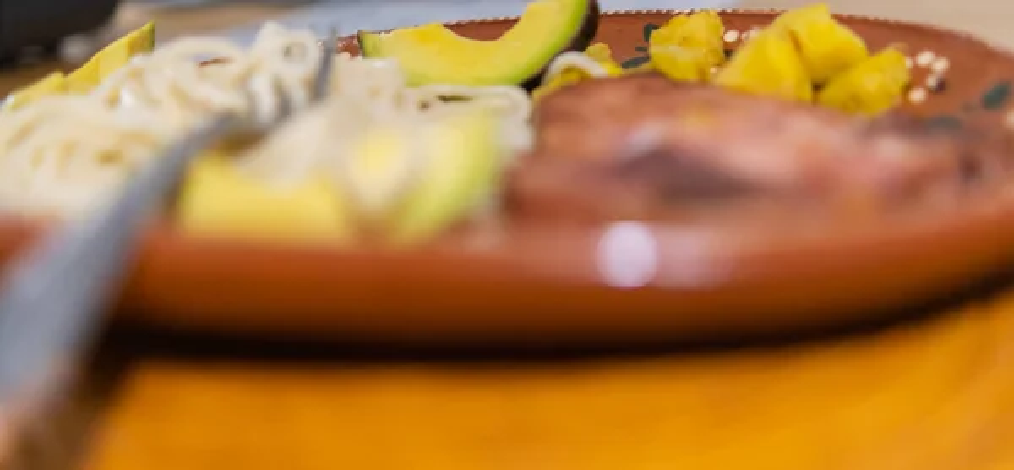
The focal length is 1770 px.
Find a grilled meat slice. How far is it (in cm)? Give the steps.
Location: (727, 149)
Edges: (538, 142), (981, 163)
Size in the image = sqrt((981 - 538)**2 + (163 - 142)**2) = 443 px
Real size ~ 11.5 cm
Depth = focal length * real size / size in the image = 1770 * 11.5 / 443 = 45.9 cm
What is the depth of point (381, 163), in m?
0.434
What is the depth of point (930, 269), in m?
0.401
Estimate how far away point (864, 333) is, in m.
0.411
